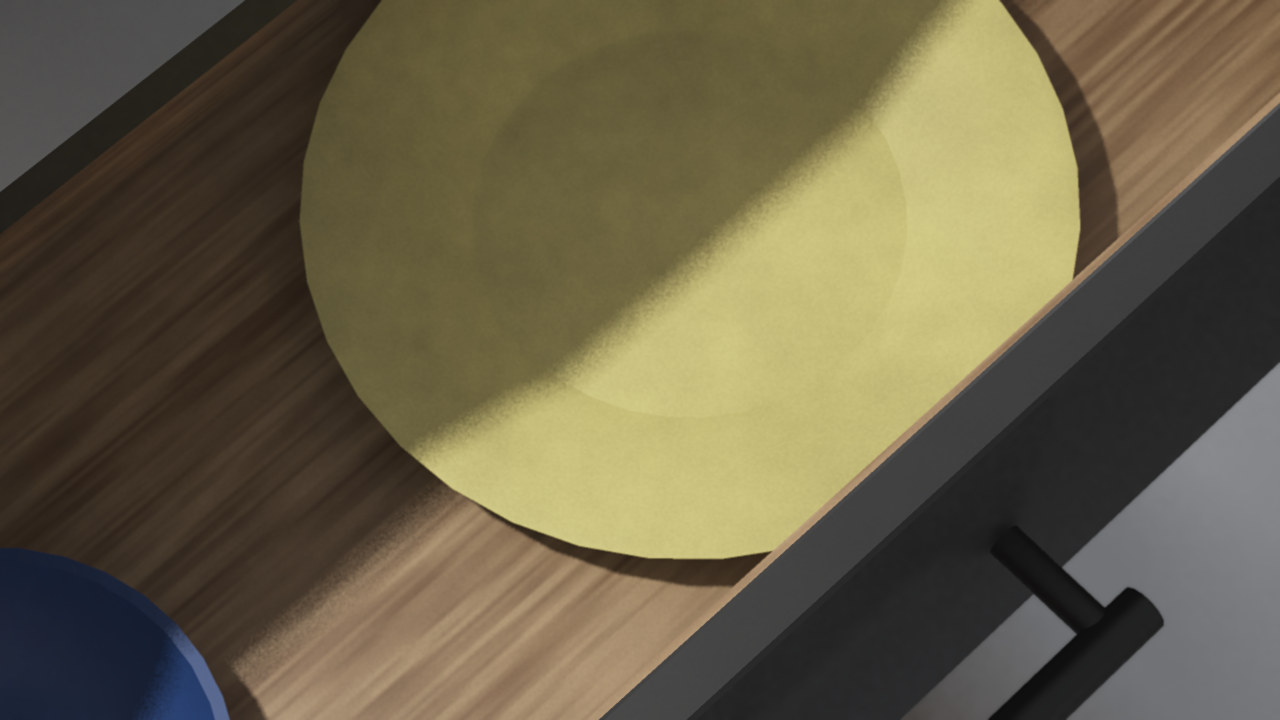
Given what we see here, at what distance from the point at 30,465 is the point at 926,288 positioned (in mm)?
214

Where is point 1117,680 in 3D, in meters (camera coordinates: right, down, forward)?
(0.161, 0.108, 1.023)

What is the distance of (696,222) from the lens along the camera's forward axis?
28.67 inches

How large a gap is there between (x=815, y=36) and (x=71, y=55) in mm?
226

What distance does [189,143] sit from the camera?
2.441 ft

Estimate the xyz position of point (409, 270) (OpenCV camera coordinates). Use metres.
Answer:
(-0.054, -0.021, 0.717)

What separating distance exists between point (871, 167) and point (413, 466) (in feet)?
0.43

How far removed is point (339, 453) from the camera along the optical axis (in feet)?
2.33

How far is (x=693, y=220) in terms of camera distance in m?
0.73

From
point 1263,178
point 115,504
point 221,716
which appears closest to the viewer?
point 1263,178

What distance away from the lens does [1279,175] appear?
0.58 m

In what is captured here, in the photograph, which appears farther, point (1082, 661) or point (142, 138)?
point (142, 138)

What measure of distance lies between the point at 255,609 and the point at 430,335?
0.07m

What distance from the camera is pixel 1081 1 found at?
2.483 feet

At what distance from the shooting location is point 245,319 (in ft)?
2.38

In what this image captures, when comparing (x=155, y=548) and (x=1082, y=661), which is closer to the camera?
(x=1082, y=661)

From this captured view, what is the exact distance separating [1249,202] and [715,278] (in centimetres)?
17.4

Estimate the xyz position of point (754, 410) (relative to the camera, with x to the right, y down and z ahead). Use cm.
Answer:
(2.7, 1.2, 70.7)

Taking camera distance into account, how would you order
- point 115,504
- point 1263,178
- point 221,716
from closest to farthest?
1. point 1263,178
2. point 221,716
3. point 115,504

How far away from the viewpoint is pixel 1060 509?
2.123 ft

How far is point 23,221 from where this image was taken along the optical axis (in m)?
0.72

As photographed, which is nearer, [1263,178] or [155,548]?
[1263,178]

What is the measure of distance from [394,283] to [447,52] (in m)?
0.06
